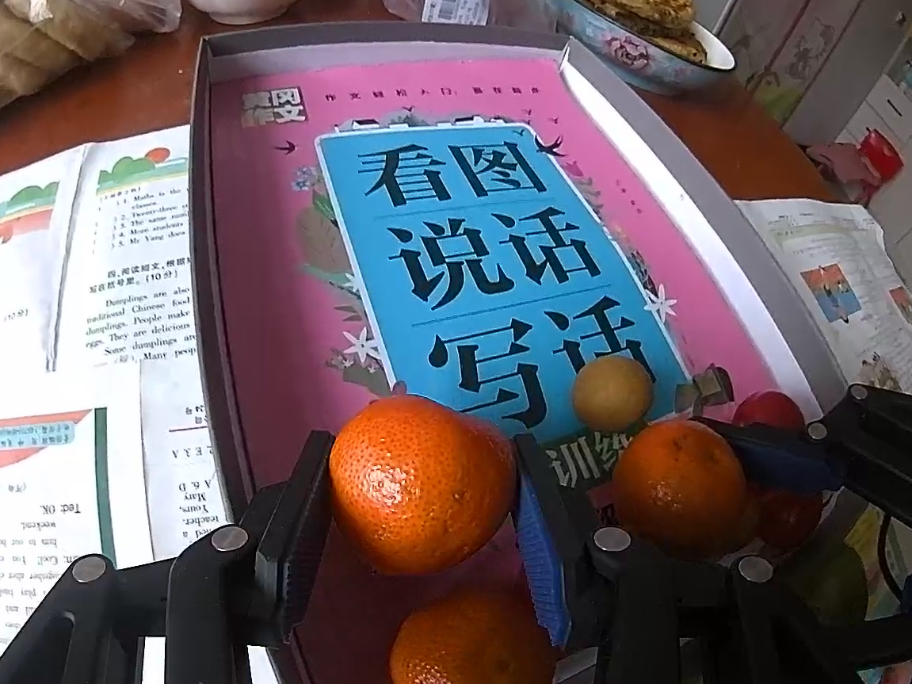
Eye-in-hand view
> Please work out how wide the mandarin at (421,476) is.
3.9 centimeters.
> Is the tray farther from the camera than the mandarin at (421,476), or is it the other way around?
The tray.
